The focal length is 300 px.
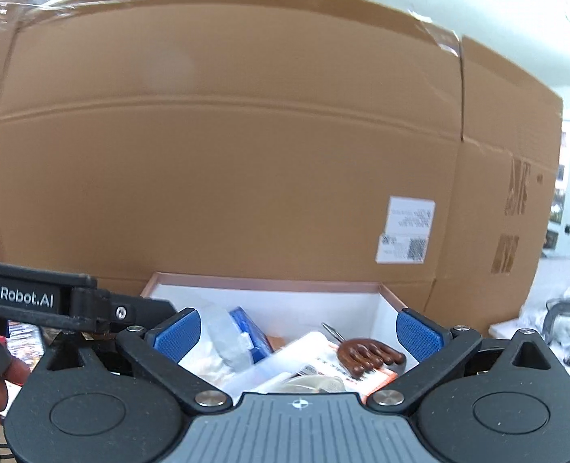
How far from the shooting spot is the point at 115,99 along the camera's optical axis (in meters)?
0.290

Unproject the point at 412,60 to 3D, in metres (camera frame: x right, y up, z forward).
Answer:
(0.164, 0.227, 0.328)

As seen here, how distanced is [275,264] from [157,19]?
13.44 inches

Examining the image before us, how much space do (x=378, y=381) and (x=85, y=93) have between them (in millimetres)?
462

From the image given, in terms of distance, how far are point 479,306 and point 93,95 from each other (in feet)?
2.257

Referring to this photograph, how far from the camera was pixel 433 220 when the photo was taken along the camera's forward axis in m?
0.390

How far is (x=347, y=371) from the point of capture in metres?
0.271

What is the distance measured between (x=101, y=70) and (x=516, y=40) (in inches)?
83.98

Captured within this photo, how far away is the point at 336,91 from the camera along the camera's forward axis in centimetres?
32.6

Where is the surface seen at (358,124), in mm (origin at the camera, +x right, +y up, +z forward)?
(87, 128, 339)

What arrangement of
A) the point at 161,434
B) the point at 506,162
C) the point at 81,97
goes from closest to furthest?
the point at 161,434, the point at 81,97, the point at 506,162

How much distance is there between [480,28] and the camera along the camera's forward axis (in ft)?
3.810

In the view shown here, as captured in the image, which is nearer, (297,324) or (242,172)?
(242,172)

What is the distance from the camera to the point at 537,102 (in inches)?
14.75

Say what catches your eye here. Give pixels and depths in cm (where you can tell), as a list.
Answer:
- comb (366, 356)
- box (267, 283): 37.3 cm

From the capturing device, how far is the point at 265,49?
303 millimetres

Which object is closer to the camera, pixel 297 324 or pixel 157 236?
pixel 157 236

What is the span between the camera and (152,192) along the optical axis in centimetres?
32.6
